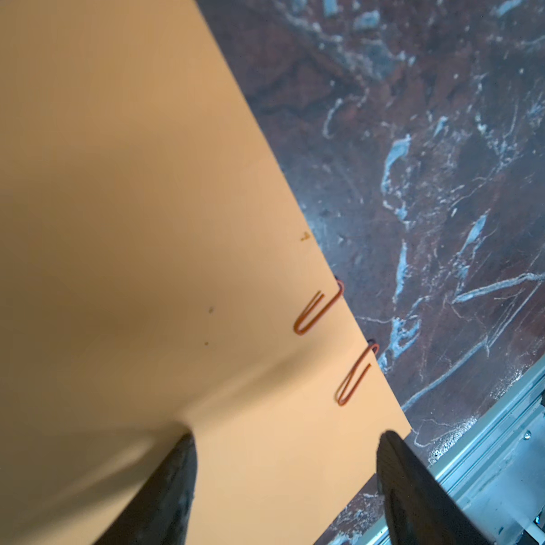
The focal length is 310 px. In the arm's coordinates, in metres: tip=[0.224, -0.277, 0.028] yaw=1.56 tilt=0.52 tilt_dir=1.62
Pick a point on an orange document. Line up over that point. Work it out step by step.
Orange document: at (69, 178)
Where the gripper would land: (267, 407)
Offset right in the picture ~ -0.039 m
Offset up in the picture ~ 0.077 m
Picture right, in the arm's axes = (cos(yaw), sin(yaw)) = (cos(1.56), sin(1.56)) = (0.011, 1.000)
Picture up, in the arm's axes = (-sin(yaw), cos(yaw)) = (-1.000, 0.011)
Move = offset right * picture right + offset up * picture up = -0.039 * (0.011, 1.000) + 0.077 * (-1.000, 0.011) = (-0.077, -0.038) m
New position = tip + move = (0.224, -0.277) + (-0.077, -0.038) = (0.147, -0.315) m
Length of the move = sqrt((-0.077)**2 + (-0.038)**2) = 0.086 m
Lined up to begin with (within 0.02 m)? 0.086 >= 0.02, so no
